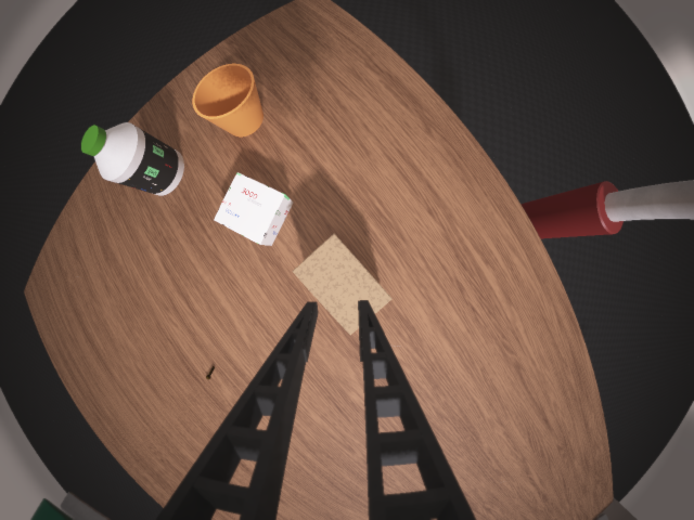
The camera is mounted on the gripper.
Give me the range from the camera to the cup at pixel 227,96.
A. 51 cm
B. 90 cm
C. 29 cm
Answer: C. 29 cm
Give me the range from the camera to the box at pixel 341,282.
A. 5 cm
B. 11 cm
C. 24 cm
Answer: C. 24 cm
Give me the range from the camera to the bottle at pixel 133,158.
A. 22 cm
B. 78 cm
C. 148 cm
D. 41 cm
Answer: A. 22 cm
Give me the range from the camera to the surface at 400,476.
A. 64 cm
B. 33 cm
Answer: B. 33 cm
Give me the range from the camera to the surface at 500,390.
A. 18 cm
B. 59 cm
C. 33 cm
D. 10 cm
Answer: C. 33 cm
